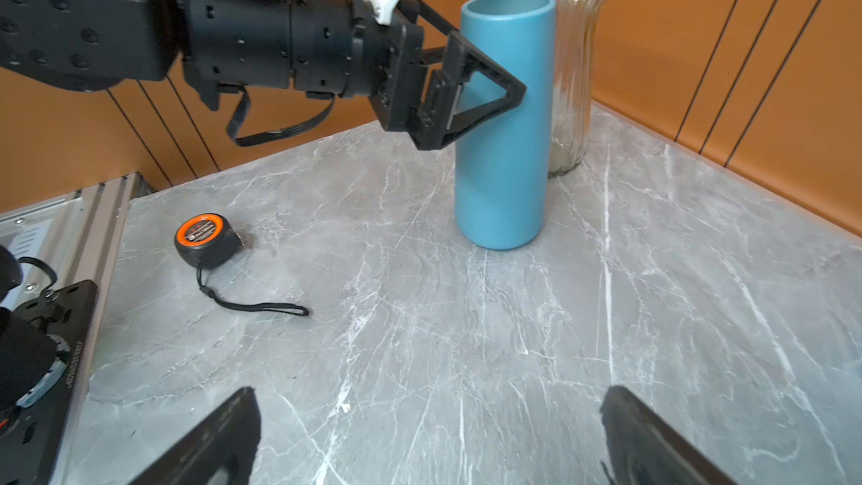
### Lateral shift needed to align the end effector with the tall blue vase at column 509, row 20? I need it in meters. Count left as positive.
-0.058

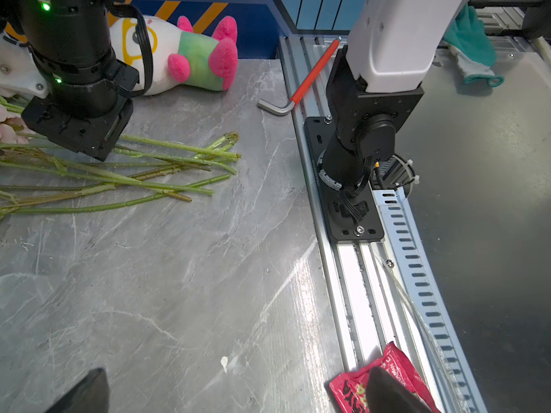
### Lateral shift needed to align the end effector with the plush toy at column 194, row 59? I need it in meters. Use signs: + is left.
0.057

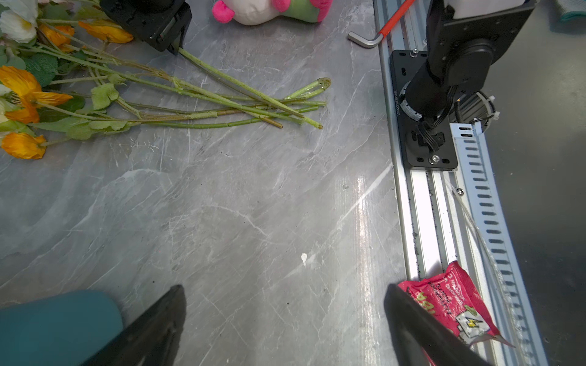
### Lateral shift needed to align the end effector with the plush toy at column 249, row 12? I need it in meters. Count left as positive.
0.053

